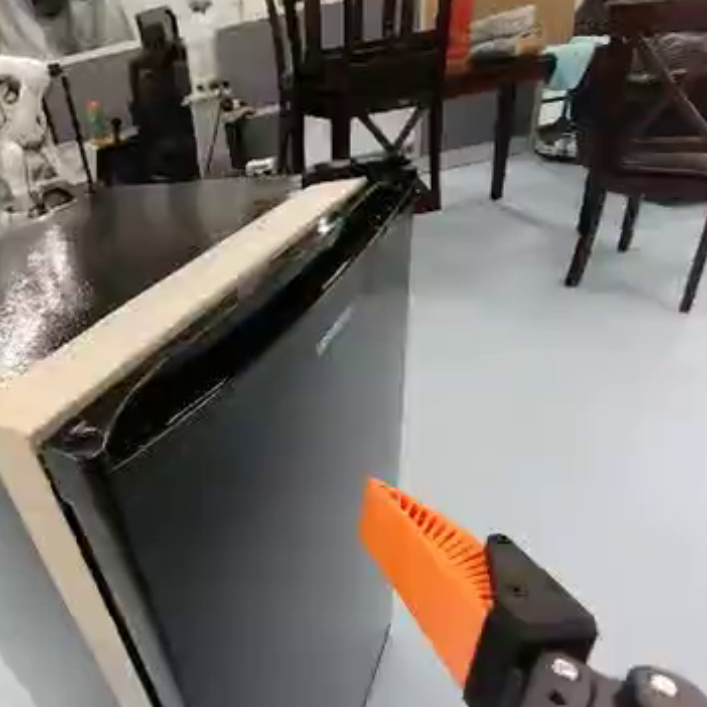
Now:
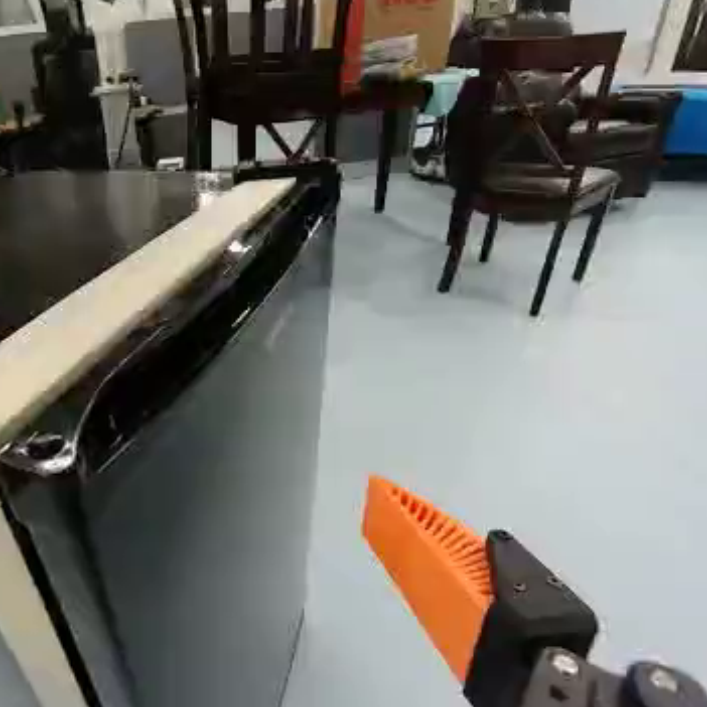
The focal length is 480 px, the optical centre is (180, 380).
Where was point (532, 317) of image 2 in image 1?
[682, 312]
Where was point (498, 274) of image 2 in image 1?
[640, 265]
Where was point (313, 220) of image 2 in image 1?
[381, 220]
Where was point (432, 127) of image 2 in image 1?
[561, 102]
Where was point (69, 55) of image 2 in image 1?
[164, 67]
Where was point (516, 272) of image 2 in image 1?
[662, 262]
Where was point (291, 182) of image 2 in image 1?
[359, 182]
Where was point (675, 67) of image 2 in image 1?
out of view
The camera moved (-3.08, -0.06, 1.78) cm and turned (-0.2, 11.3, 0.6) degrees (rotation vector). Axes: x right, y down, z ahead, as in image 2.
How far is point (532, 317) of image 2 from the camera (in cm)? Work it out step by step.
Same point in image 1: (682, 312)
Lens distortion: too large to triangulate
Depth by eye ≈ 178.5 cm
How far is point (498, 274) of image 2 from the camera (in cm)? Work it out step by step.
Same point in image 1: (640, 265)
Lens distortion: too large to triangulate
Depth by eye ≈ 210.0 cm
